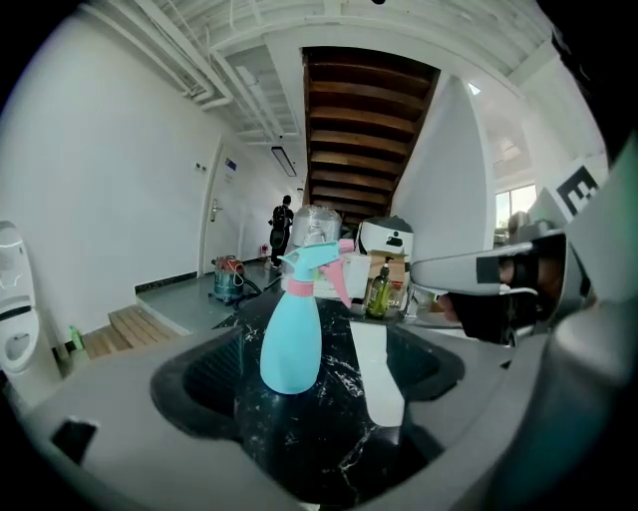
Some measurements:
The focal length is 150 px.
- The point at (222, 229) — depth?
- The distance from the camera to the point at (222, 229) is 219.7 centimetres.
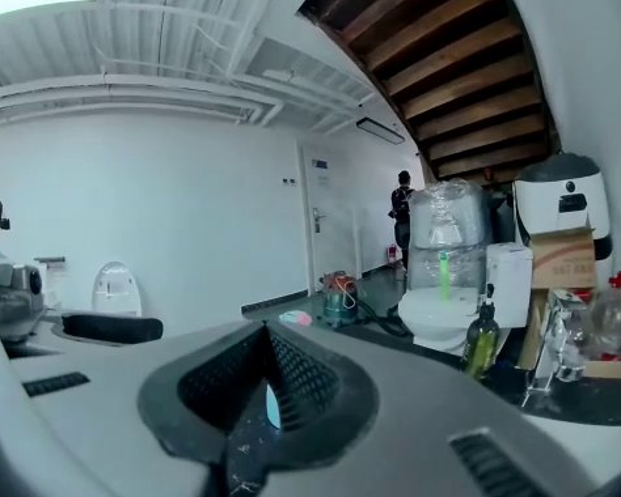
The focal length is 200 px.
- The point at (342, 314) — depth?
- The distance from the camera to the point at (342, 314) is 169.3 centimetres.
